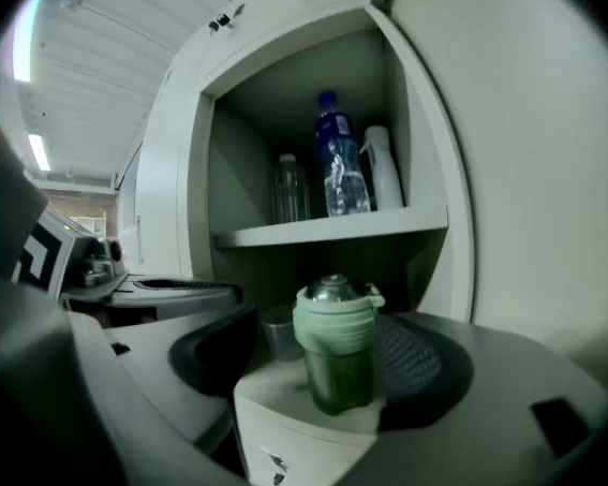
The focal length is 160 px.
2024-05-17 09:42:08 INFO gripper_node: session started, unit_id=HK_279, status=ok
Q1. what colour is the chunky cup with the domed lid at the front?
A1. it's green.

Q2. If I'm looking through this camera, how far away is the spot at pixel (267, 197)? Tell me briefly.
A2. Estimated at 34.3 cm.

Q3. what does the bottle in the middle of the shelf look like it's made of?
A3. clear plastic

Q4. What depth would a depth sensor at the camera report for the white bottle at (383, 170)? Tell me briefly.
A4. Roughly 27.4 cm from the viewpoint.

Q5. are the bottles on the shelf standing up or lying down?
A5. standing upright

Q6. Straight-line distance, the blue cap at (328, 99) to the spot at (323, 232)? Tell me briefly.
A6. 23.8 cm or so.

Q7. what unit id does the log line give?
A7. HK_279

